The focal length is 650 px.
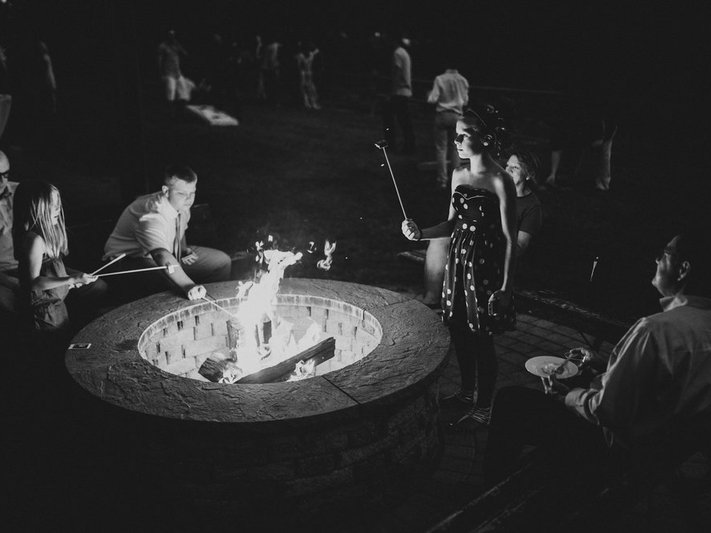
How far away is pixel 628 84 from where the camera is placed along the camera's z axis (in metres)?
20.3

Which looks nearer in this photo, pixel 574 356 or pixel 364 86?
pixel 574 356

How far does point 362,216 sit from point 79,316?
5.19 meters

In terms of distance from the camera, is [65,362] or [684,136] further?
[684,136]

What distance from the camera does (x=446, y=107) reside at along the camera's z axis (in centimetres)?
1157

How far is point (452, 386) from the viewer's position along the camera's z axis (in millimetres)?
5140

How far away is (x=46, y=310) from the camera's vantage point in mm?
4609

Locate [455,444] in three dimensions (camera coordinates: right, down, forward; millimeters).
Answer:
(661, 1182, 4299)

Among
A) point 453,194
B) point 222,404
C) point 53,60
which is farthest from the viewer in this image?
point 53,60

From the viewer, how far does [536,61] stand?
25.6 meters

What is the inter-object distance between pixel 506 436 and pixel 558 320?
10.2 ft

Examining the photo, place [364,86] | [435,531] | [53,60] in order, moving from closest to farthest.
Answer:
[435,531]
[364,86]
[53,60]

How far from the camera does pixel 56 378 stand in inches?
196

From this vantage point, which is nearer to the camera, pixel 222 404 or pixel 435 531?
pixel 435 531

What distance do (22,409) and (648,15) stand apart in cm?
2226

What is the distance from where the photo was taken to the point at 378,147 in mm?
4549

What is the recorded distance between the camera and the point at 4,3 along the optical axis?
2284 centimetres

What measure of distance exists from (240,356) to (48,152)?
9.57 metres

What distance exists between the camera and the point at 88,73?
97.8ft

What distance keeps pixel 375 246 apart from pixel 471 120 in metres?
4.62

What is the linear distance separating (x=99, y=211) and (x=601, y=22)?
812 inches

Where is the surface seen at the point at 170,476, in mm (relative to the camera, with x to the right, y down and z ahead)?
(-978, 1111, 3413)

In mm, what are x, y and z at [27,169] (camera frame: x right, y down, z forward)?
(-5571, -1646, 10949)
